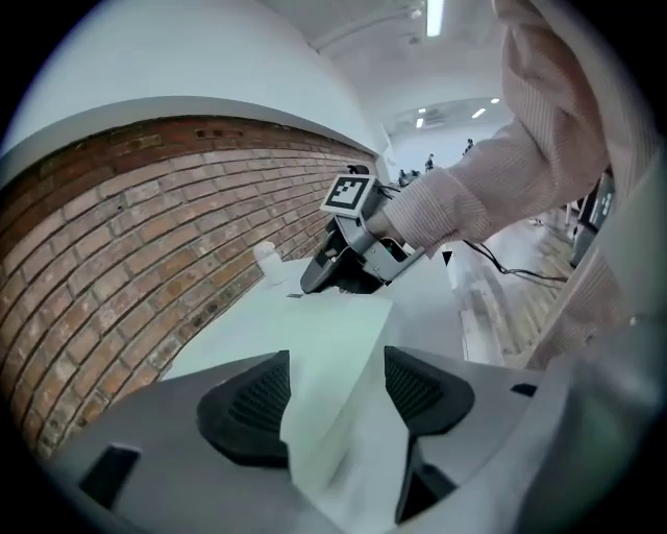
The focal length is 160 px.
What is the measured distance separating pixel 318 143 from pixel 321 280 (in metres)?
1.292

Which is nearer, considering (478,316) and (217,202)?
(217,202)

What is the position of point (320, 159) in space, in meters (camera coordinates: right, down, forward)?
(-0.117, -0.831, 1.046)

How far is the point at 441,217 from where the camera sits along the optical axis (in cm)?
15.7

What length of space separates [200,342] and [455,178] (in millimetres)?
604

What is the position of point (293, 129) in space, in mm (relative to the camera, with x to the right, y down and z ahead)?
(-274, -896, 800)

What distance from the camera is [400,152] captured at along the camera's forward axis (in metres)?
2.959

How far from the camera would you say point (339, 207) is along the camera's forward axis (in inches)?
7.78

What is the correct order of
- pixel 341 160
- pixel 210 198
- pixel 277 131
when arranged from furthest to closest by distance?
pixel 341 160
pixel 277 131
pixel 210 198

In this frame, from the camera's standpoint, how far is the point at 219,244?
455mm

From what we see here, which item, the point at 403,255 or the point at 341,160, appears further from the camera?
the point at 341,160

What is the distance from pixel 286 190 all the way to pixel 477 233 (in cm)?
81.5

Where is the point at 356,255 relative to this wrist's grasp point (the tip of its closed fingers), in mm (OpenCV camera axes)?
(22, -73, 109)

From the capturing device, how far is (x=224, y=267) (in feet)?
1.531

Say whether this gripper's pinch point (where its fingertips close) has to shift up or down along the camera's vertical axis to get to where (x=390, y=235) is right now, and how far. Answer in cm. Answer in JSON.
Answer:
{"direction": "up", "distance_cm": 9.7}

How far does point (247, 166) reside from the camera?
21.59 inches

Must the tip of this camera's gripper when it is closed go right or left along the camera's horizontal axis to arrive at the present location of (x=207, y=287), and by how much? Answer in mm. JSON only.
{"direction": "left", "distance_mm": 410}

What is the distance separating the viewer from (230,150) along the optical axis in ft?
1.562

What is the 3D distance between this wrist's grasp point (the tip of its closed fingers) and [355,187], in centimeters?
18.2

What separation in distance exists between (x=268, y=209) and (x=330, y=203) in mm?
556

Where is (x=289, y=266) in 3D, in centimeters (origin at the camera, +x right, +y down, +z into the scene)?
(-18.1, -0.9, 59.3)

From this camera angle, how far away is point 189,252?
370 millimetres

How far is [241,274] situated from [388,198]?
0.531 meters

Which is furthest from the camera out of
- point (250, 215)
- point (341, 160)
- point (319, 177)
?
point (341, 160)

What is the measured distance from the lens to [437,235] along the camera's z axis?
0.170m

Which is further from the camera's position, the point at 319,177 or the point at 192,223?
the point at 319,177

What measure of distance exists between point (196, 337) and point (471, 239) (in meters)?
0.653
